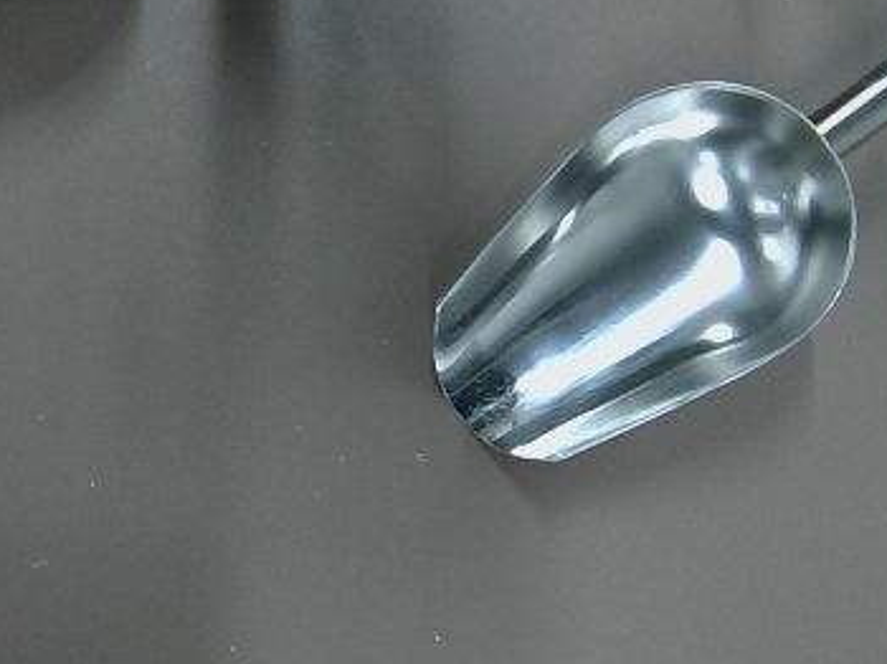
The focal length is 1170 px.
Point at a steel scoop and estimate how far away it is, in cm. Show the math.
Location: (682, 252)
Opposite edges: (698, 85), (817, 323)
Size in the image = sqrt((817 - 698)^2 + (323 - 85)^2) = 266 px
Actual size ≈ 9.0 cm
Distance = focal length * actual size / size in the image = 1170 * 9.0 / 266 = 39.6 cm
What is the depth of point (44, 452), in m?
0.411
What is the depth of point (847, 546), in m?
0.412
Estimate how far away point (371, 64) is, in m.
0.436
